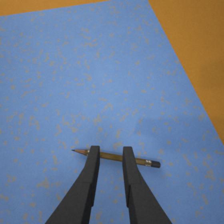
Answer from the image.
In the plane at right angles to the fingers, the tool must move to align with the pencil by 1.1 cm right and 4.0 cm down.
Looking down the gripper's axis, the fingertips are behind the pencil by 4.3 cm.
